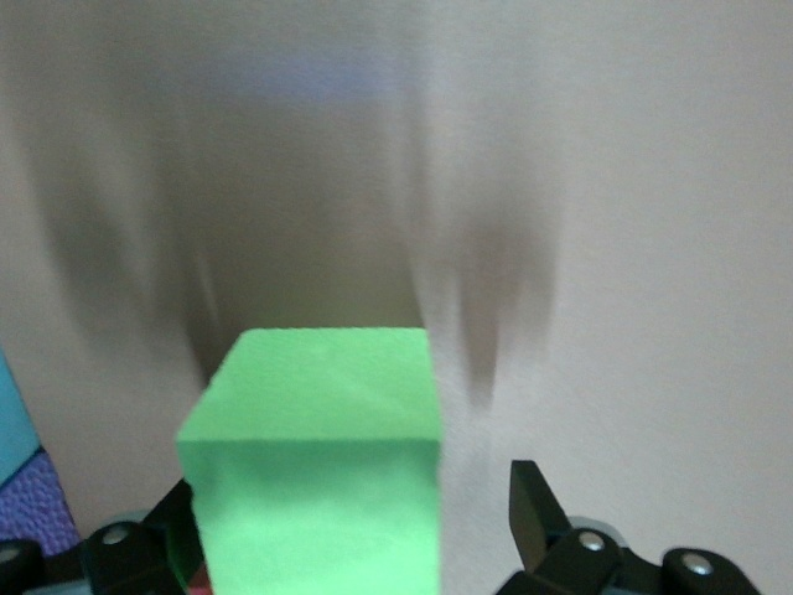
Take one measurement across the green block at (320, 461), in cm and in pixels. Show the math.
Actual span ≈ 5.7 cm
Edge pixels: (180, 461), (438, 461)
Span in pixels = 438 - 180 = 258 px
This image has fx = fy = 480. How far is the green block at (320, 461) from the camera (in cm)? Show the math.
Distance from the camera = focal length * actual span / span in pixels = 480 * 5.7 / 258 = 10.6 cm
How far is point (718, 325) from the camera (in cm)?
16.6
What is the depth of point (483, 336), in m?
0.16
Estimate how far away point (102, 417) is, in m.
0.17
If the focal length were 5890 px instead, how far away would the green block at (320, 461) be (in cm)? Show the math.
Distance from the camera = focal length * actual span / span in pixels = 5890 * 5.7 / 258 = 130.1 cm
